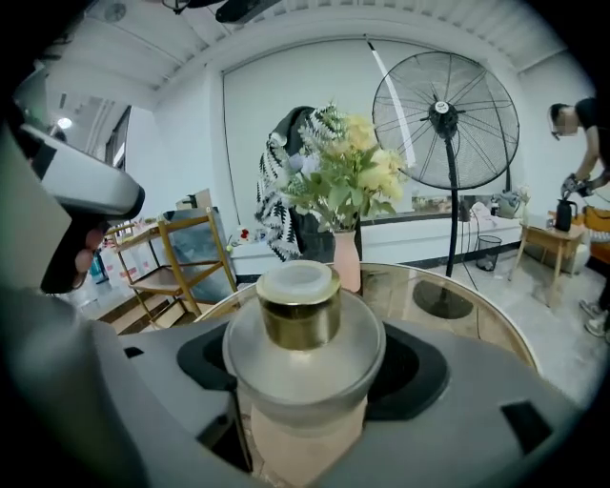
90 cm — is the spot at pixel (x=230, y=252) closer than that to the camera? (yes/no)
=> no
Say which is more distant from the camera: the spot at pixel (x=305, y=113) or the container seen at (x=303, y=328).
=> the spot at pixel (x=305, y=113)
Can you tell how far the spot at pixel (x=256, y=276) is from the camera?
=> 131.1 cm
